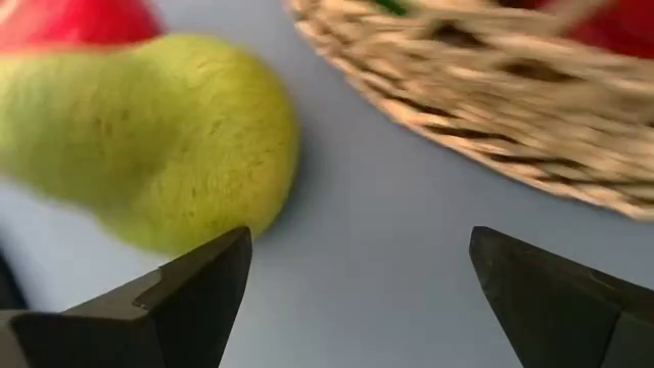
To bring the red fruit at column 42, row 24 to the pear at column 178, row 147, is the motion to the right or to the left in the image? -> Right
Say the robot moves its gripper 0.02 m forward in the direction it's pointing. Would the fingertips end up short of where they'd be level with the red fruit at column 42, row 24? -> Yes
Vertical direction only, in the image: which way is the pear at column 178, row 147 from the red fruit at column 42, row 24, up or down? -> Down
